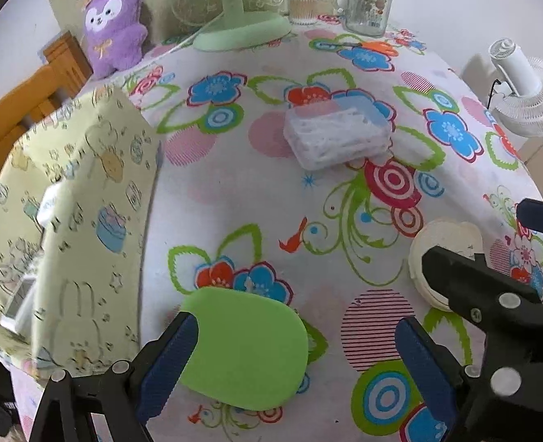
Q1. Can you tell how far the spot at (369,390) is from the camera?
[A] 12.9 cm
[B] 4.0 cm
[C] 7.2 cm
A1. [A]

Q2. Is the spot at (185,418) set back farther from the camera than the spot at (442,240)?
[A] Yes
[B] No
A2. [B]

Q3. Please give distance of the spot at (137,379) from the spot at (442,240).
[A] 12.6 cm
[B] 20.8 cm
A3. [B]

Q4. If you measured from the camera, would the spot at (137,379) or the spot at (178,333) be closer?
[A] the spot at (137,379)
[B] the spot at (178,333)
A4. [A]

